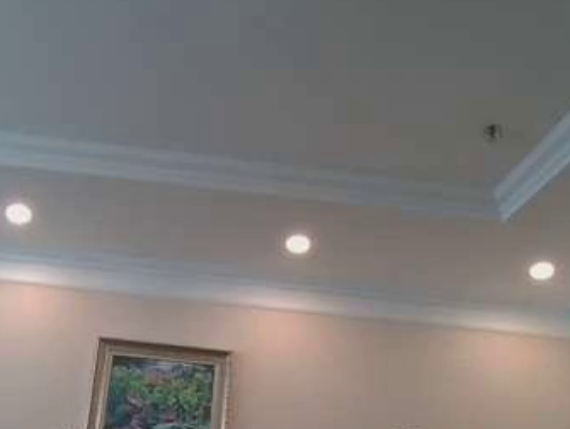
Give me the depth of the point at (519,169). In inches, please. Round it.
Around 130 in.

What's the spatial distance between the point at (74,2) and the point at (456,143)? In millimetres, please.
Around 1744 mm.

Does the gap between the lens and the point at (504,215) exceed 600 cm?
Nope.

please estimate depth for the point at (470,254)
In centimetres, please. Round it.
Around 386 cm.

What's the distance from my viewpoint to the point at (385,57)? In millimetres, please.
Around 2644 mm.

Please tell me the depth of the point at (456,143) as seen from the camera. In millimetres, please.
Around 3139 mm.

